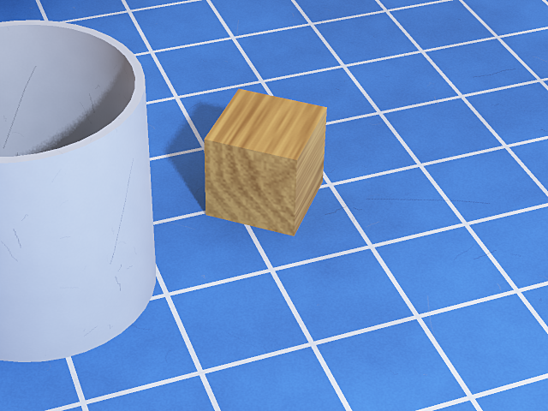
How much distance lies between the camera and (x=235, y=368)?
1.265 feet

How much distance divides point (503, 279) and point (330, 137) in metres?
0.10

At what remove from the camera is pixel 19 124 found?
419mm

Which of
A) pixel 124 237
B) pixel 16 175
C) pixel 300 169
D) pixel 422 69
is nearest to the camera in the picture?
pixel 16 175

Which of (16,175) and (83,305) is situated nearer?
(16,175)

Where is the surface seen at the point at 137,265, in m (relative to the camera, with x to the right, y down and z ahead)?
(-0.045, 0.020, 0.390)

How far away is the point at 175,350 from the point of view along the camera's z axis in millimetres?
391

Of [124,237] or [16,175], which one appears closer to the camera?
[16,175]

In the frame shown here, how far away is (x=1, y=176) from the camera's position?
13.31 inches

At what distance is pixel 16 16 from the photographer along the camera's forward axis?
0.56 meters

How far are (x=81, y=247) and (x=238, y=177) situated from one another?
0.275 feet

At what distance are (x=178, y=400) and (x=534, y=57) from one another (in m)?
0.26

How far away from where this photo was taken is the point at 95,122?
1.357ft

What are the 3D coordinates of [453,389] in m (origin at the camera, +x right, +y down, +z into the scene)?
(0.058, 0.059, 0.380)

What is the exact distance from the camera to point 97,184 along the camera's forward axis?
354 millimetres

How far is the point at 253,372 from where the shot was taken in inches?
15.13

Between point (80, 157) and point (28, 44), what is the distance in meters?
0.07

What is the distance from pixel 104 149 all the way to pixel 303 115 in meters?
0.11

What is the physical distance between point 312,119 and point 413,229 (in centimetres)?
5.6

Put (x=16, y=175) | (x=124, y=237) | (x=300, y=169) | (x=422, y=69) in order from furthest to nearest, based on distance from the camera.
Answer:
(x=422, y=69), (x=300, y=169), (x=124, y=237), (x=16, y=175)

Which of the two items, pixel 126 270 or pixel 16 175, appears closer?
pixel 16 175

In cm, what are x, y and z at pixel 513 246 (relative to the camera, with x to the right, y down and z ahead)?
(8.8, 1.5, 43.6)

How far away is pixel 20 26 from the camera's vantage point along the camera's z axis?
0.40 meters
